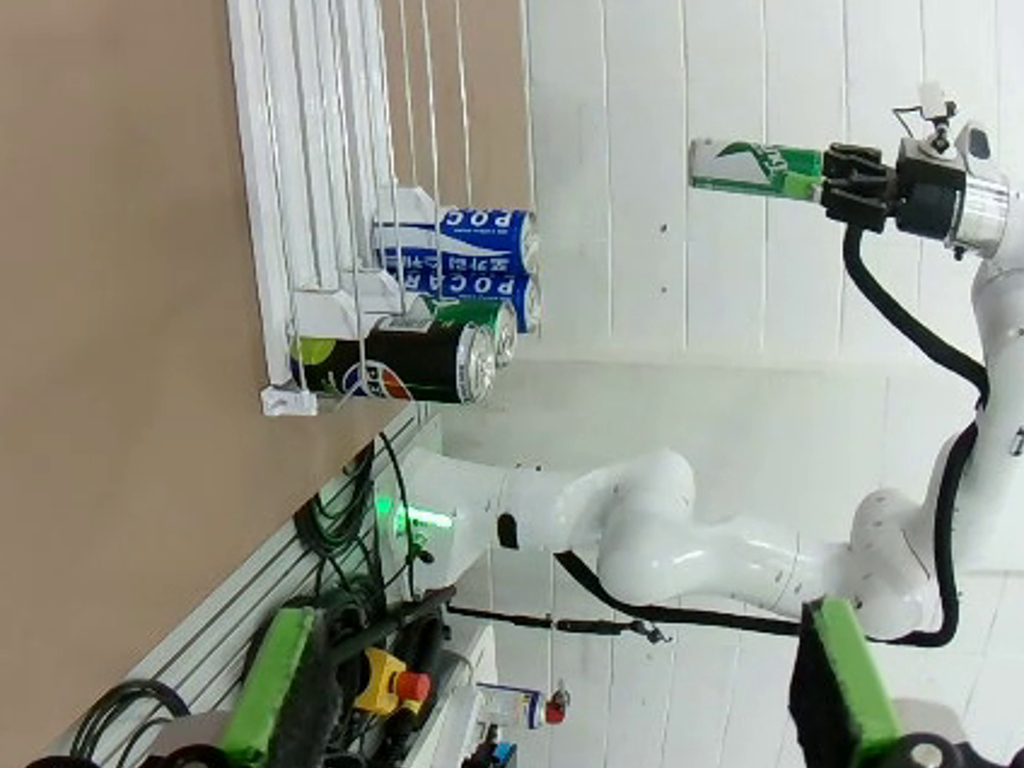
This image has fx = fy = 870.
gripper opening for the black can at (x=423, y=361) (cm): 5.1
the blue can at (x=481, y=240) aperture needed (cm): 5.3
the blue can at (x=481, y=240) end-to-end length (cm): 13.5
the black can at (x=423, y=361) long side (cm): 13.5
